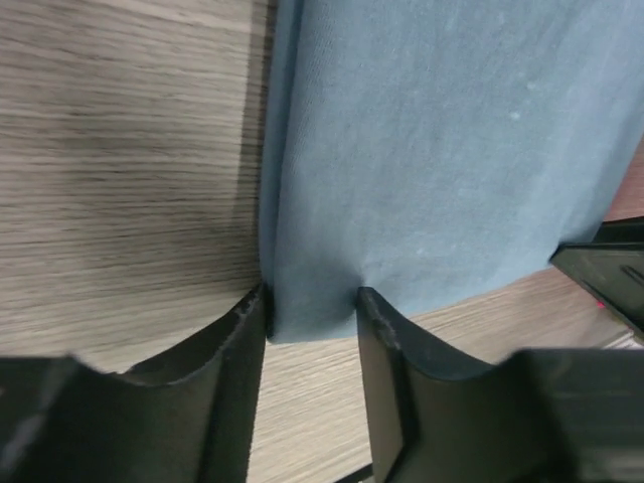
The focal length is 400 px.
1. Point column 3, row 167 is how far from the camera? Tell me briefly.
Estimated at 3.5 in.
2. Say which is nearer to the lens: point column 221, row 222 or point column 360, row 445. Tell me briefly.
Closer: point column 221, row 222
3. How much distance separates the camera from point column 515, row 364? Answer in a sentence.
I'd say 1.5 in.
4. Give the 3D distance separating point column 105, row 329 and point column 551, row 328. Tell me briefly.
Just about 15.5 in.
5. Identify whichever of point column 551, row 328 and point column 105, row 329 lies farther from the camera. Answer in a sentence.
Point column 551, row 328 is further away.
